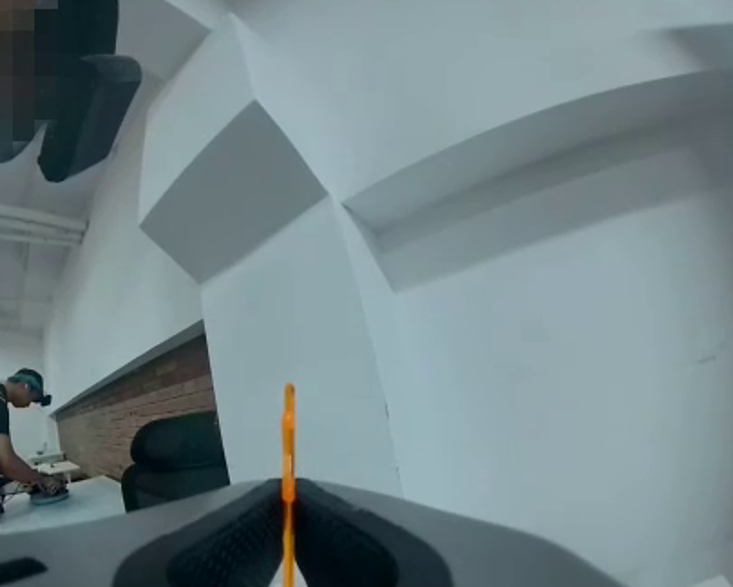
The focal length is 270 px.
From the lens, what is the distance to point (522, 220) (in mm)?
515

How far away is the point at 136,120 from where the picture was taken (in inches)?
51.50

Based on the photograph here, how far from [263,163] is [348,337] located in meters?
0.33

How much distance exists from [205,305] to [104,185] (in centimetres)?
195.5

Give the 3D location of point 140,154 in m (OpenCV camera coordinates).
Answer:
(-1.140, -0.829, 1.122)

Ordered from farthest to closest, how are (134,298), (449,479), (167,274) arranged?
1. (134,298)
2. (167,274)
3. (449,479)

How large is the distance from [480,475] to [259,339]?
49.5 cm

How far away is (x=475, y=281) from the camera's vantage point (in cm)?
53.0

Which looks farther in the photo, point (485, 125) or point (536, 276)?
point (536, 276)

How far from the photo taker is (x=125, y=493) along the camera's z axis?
0.50 metres

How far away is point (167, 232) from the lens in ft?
1.67

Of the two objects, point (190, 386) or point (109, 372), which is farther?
point (109, 372)

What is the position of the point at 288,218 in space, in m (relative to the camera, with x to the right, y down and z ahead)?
(-0.138, -0.143, 0.496)

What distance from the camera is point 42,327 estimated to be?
248.9 cm

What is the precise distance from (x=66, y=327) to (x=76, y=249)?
77.8 cm

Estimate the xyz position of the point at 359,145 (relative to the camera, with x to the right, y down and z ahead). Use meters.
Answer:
(-0.004, -0.270, 0.497)

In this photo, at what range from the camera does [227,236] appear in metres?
0.52

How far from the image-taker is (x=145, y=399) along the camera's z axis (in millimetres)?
982

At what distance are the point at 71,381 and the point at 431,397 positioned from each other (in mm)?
2758

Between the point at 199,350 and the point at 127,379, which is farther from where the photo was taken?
the point at 127,379

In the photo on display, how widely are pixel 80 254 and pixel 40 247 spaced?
3.341ft

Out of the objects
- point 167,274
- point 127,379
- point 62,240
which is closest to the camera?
point 167,274

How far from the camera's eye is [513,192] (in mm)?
529
